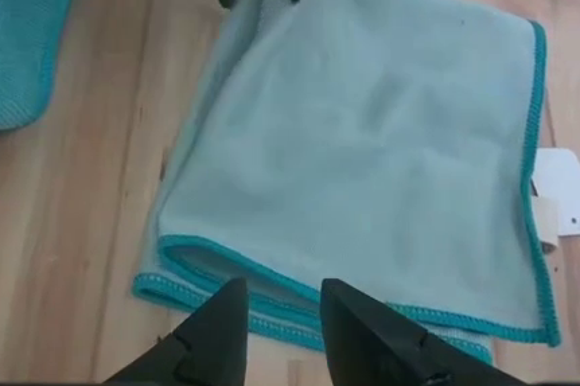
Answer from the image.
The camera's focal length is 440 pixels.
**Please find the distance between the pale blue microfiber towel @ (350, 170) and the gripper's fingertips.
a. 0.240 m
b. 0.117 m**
b

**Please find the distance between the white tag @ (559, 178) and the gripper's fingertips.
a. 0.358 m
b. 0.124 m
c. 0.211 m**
c

